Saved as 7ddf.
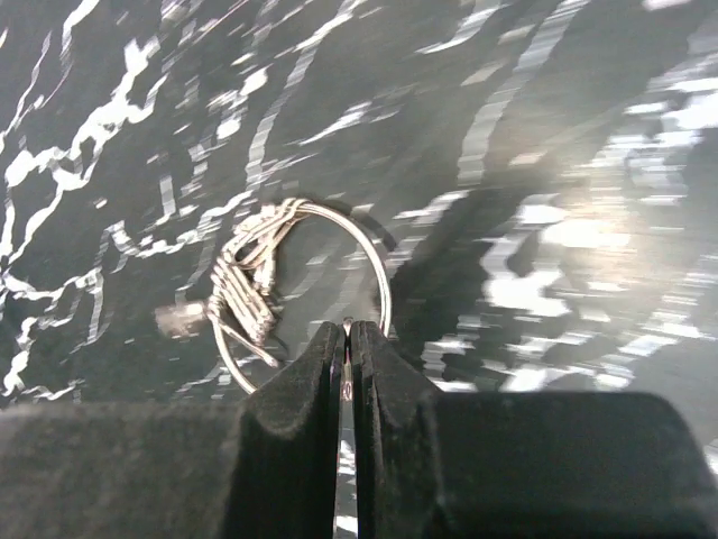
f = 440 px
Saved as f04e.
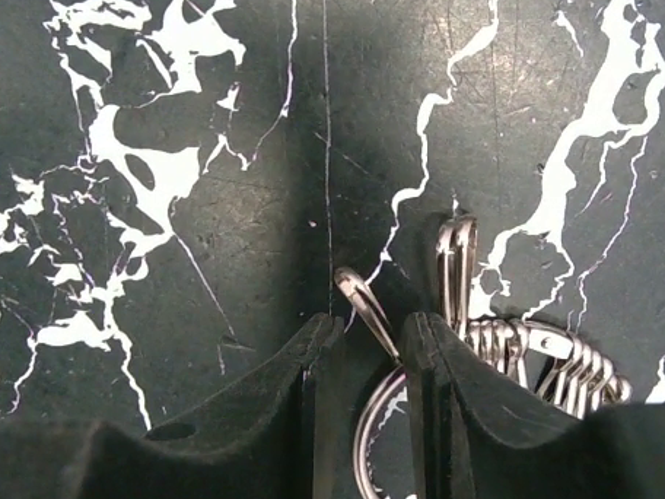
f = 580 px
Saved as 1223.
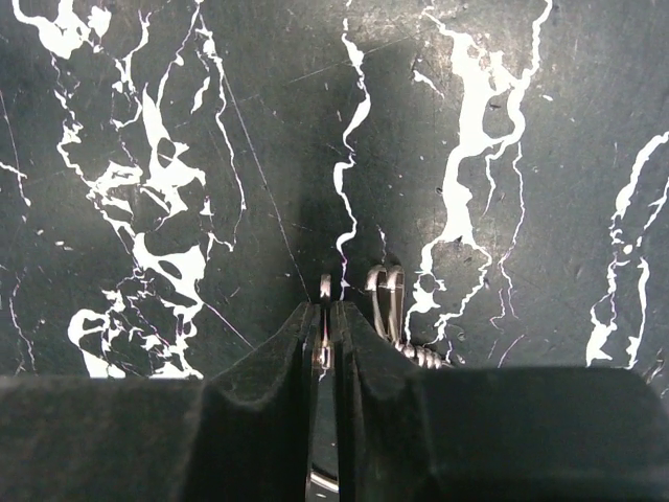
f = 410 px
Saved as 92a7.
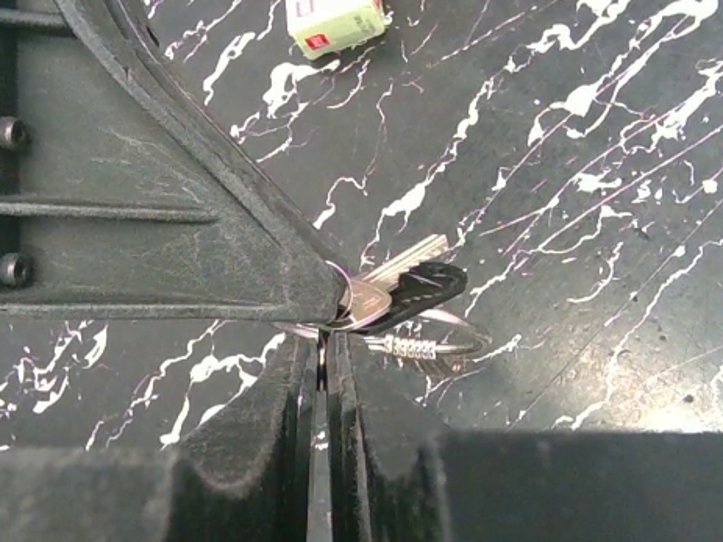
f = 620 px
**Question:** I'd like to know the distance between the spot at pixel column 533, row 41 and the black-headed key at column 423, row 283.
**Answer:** 246 mm

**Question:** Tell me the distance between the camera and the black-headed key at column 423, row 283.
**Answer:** 169 mm

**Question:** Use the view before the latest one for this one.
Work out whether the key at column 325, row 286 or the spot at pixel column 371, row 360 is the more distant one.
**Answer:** The key at column 325, row 286

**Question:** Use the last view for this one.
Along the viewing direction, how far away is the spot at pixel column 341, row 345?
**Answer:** 137 mm

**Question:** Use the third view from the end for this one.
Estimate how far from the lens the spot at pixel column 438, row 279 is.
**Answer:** 152 mm

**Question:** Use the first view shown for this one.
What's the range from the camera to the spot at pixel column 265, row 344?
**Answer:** 199 mm

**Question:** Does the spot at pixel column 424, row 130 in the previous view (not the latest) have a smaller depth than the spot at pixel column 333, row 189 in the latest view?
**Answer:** Yes

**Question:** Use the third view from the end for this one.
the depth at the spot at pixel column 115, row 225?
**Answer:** 152 mm

